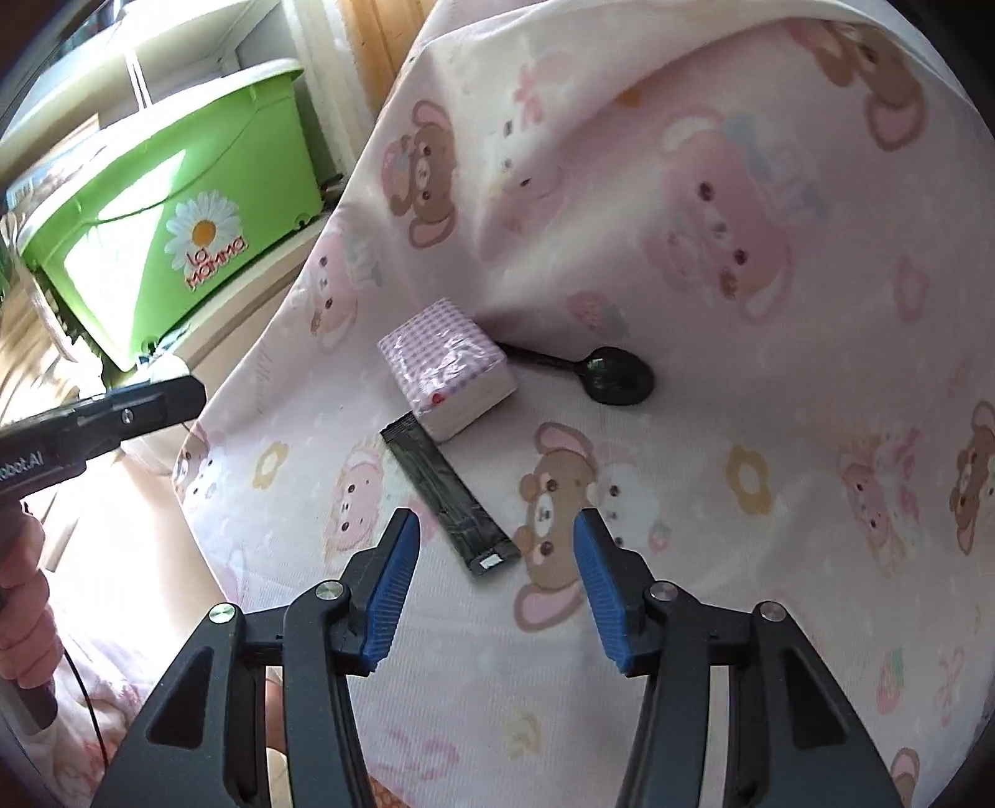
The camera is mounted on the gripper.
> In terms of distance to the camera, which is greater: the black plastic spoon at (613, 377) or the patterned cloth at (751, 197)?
the black plastic spoon
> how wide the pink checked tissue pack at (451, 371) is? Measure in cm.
about 5.0 centimeters
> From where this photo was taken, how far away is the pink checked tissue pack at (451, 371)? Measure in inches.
about 7.2 inches
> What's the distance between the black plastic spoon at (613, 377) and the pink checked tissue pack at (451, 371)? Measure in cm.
about 8.2 centimeters
